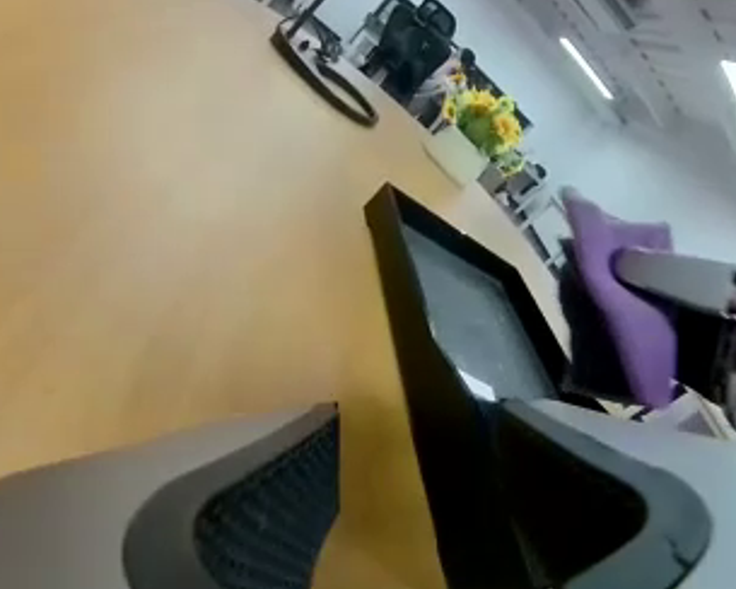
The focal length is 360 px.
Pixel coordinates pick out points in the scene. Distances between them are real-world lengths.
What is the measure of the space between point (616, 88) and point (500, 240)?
5.62 m

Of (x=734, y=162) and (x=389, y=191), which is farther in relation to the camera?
(x=734, y=162)

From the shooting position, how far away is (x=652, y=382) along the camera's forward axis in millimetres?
197

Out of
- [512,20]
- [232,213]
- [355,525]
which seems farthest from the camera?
[512,20]

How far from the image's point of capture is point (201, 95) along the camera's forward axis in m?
0.26

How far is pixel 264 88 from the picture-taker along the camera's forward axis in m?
0.34

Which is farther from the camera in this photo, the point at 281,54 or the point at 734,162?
the point at 734,162

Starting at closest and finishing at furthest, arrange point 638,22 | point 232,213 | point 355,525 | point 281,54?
point 355,525, point 232,213, point 281,54, point 638,22

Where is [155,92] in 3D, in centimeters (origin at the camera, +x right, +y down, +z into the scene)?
(-15.8, -13.6, 22.4)

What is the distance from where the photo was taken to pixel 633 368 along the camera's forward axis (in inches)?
7.99

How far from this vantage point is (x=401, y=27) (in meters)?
1.76

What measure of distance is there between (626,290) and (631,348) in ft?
0.12

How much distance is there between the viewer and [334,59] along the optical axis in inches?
23.73

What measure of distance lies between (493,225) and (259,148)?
1.599 ft

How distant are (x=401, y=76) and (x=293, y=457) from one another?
2.26 m

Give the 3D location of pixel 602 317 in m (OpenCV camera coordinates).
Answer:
(0.155, 0.021, 0.218)

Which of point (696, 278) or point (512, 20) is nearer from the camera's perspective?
point (696, 278)

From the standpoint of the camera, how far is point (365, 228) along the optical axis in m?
0.31

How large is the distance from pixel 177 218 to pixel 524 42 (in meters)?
5.62

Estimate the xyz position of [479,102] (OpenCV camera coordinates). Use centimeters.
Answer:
(19.4, -34.1, 57.0)

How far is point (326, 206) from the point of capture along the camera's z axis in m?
0.29

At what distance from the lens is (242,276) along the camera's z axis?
190 mm
